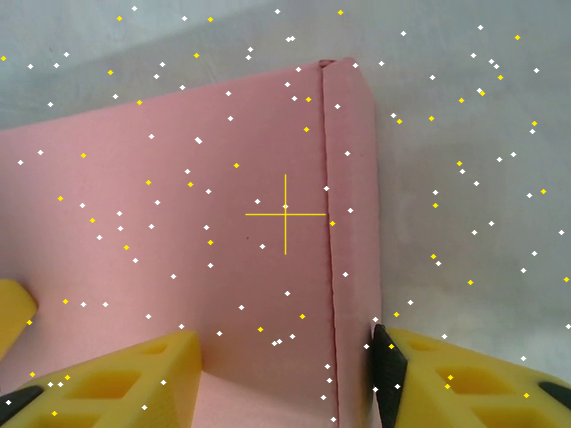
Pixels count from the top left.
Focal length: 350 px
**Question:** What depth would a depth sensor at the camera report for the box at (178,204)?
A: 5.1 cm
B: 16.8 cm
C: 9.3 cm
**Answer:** C

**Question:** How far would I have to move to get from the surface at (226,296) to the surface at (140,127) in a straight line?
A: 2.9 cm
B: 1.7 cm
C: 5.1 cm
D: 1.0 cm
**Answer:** C

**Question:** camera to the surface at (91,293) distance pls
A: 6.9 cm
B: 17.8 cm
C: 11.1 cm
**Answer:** C

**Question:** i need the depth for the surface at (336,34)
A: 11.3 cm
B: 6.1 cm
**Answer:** A

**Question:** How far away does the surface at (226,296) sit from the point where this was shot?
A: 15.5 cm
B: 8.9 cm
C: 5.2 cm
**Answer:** B

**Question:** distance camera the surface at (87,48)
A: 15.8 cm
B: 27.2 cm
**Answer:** A

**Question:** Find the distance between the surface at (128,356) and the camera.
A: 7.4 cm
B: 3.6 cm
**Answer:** A

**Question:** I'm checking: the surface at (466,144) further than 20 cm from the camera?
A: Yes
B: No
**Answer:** B

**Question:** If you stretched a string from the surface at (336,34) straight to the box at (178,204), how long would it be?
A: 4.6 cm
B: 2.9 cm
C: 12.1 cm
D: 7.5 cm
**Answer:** D

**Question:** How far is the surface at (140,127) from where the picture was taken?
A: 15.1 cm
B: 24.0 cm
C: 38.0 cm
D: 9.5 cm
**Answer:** D

